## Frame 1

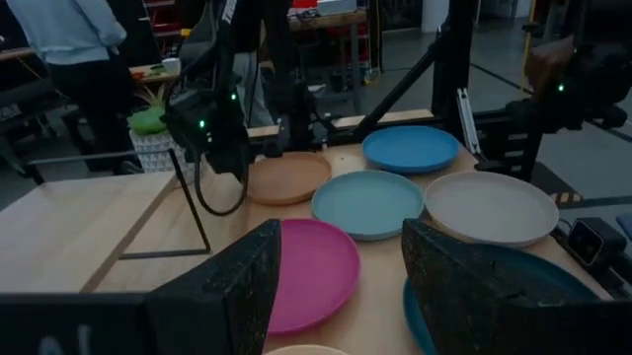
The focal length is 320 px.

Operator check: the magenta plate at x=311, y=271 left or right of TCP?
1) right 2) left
2

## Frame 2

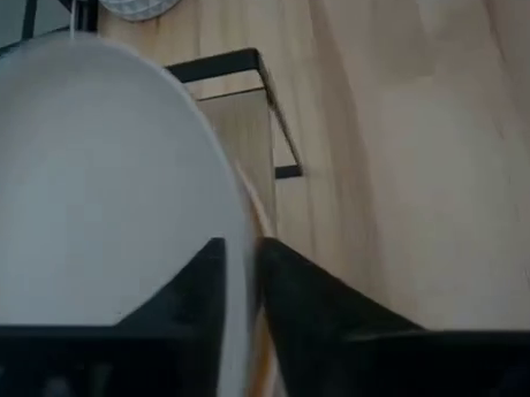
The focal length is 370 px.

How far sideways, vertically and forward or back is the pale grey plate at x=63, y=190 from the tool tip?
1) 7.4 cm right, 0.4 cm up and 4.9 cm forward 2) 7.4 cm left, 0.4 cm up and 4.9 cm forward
2

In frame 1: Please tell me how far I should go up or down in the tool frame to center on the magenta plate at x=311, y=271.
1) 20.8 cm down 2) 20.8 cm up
1

